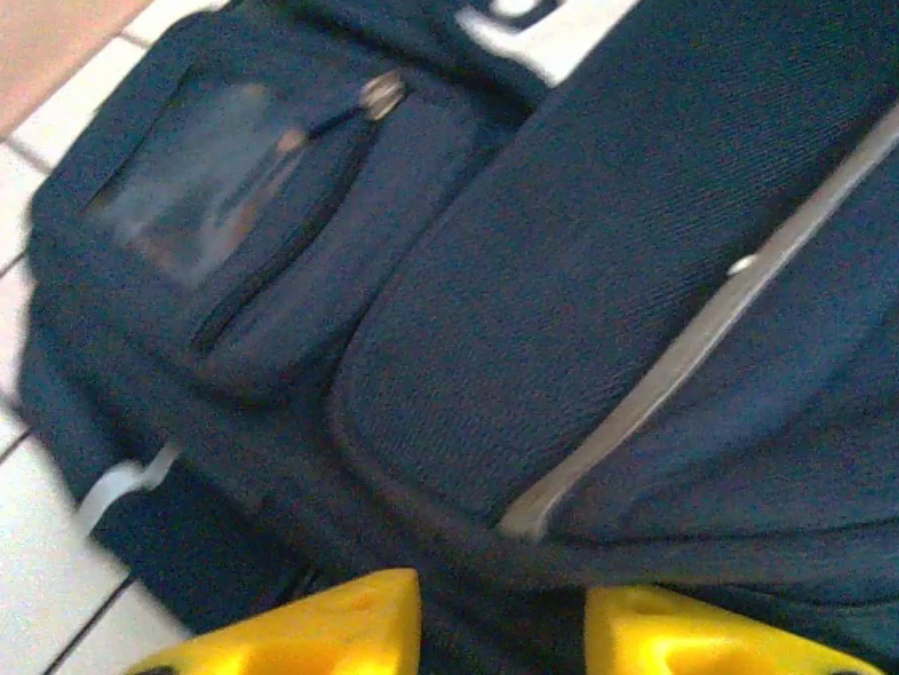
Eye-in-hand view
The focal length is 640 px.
(1) Along the approach vector, what's the offset from the TCP to the zip at [385, 93] (meters)? Tell me briefly.
Solution: Around 0.156 m to go.
(2) Is the zip at [385, 93] to the gripper's left or to its right? Tell me briefly.
Solution: My answer: left.
